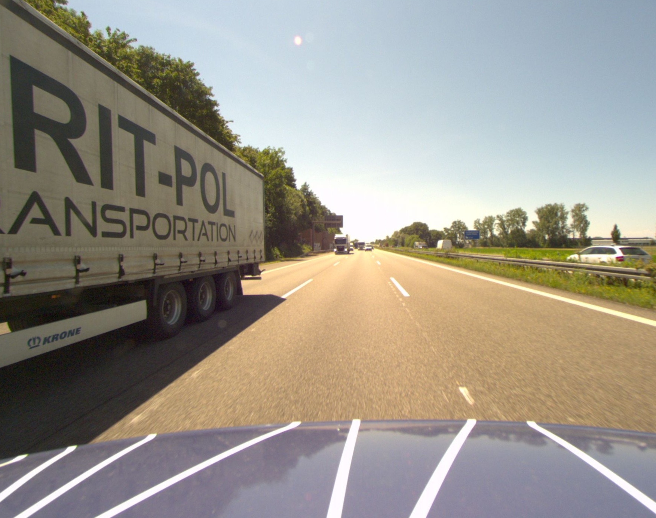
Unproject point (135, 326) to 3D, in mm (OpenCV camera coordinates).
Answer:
(-2785, 975, 5273)

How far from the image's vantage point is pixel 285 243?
60941 millimetres

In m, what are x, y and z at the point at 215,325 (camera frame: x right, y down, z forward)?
(-2.43, 1.44, 7.73)

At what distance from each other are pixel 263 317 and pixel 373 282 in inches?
305

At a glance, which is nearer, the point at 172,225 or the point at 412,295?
the point at 172,225

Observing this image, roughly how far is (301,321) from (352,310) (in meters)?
1.60

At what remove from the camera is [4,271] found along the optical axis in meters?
3.36

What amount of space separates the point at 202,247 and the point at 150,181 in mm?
1925

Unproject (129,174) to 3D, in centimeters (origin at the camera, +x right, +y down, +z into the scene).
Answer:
(-278, -120, 505)

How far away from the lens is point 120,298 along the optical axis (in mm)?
5681

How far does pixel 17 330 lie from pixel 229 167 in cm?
578

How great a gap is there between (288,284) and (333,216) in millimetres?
62722

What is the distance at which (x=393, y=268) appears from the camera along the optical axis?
23.3 m

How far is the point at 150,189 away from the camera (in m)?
5.51

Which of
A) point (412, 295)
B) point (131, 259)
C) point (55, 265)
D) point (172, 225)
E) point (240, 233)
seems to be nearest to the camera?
point (55, 265)

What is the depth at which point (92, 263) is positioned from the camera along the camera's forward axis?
14.3 feet

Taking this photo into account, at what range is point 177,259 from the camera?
6.27 metres

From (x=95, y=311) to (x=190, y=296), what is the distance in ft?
6.44

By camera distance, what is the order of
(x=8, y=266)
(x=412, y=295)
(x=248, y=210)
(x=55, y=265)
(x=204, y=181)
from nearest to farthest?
1. (x=8, y=266)
2. (x=55, y=265)
3. (x=204, y=181)
4. (x=248, y=210)
5. (x=412, y=295)

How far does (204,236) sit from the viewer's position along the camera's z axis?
24.0 feet

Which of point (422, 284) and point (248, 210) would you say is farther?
point (422, 284)

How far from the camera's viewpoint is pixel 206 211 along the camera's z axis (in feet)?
24.0

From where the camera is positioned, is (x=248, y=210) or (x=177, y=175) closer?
(x=177, y=175)
